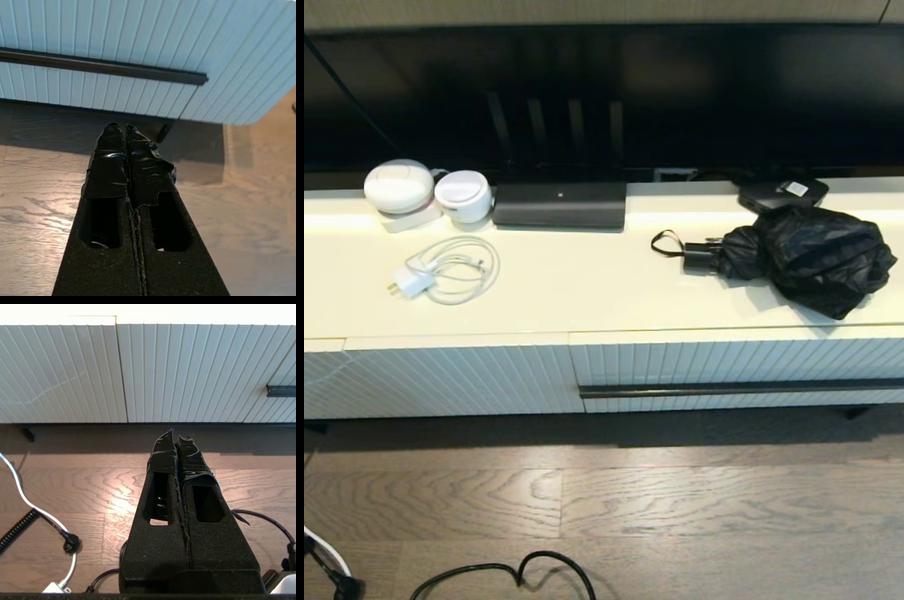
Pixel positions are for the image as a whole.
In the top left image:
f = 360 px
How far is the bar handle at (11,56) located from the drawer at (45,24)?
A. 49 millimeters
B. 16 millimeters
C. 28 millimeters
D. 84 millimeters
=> D
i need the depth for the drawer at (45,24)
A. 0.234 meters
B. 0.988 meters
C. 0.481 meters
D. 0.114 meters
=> C
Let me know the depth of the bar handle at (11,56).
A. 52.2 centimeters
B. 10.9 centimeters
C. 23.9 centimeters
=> A
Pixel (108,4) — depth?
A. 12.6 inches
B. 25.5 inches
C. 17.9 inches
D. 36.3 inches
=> C
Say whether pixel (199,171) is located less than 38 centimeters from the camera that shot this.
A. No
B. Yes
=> A
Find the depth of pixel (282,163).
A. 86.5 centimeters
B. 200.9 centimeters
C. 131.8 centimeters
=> A
